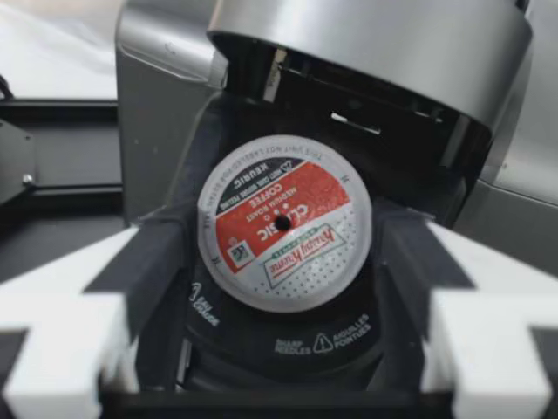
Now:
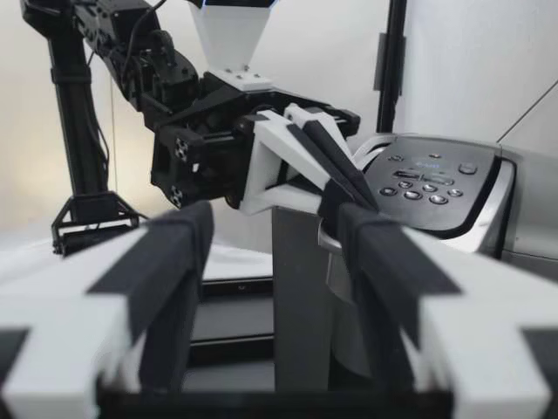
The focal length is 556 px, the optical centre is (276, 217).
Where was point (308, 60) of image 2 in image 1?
out of view
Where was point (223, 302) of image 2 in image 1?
[98, 125]
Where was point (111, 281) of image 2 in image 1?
on the gripper
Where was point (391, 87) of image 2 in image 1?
out of view
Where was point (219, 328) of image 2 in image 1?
[87, 163]
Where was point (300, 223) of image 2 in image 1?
[159, 76]
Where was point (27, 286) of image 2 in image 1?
on the gripper
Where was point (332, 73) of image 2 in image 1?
out of view
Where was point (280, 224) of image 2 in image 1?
[126, 73]
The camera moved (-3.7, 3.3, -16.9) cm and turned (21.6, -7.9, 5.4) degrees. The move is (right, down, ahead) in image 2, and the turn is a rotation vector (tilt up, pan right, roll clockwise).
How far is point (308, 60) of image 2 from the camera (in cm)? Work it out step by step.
In image 1: out of view, so can't triangulate
Depth by eye ≈ 94.8 cm
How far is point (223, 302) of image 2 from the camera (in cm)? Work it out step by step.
In image 1: (98, 125)
Lens distortion: small
Without the rotation = (98, 125) rotated by (-21.6, 7.9, -5.4) degrees = (180, 350)
Shift in y = 350 − 302 = 48 px
Pixels from centre = 350 − 217 = 133 px
Depth = (focal length × move down − pixels from centre × move ahead) / shift = (556 × 3.3 − 133 × (-16.9)) / 48 = (1834.8 − (-2247.7)) / 48 = 4082.5 / 48 = 85.1 cm
